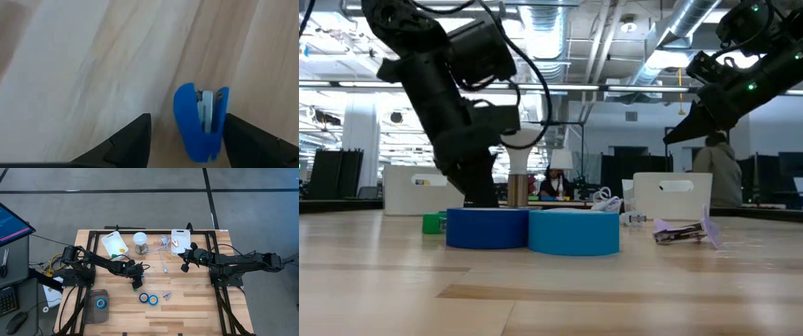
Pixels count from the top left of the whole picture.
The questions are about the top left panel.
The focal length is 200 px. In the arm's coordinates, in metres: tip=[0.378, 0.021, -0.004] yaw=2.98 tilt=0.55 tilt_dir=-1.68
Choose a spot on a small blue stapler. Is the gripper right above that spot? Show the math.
Small blue stapler: at (196, 122)
Spot straight below the gripper: (188, 122)
Gap right in the image ~ 0.003 m
Gap up in the image ~ -0.001 m
Image right, in the arm's axes = (cos(yaw), sin(yaw)) = (cos(2.98), sin(2.98)) = (-0.987, 0.161)
Image up, in the arm's axes = (-sin(yaw), cos(yaw)) = (-0.161, -0.987)
Move = gap right * image right + gap up * image up = 0.003 * (-0.987, 0.161) + (-0.001) * (-0.161, -0.987) = (-0.003, 0.001) m
New position = tip + move = (0.378, 0.021) + (-0.003, 0.001) = (0.375, 0.022) m
Length of the move = sqrt((-0.003)**2 + 0.001**2) = 0.003 m
Lined up (within 0.02 m)? 0.003 < 0.02, so yes
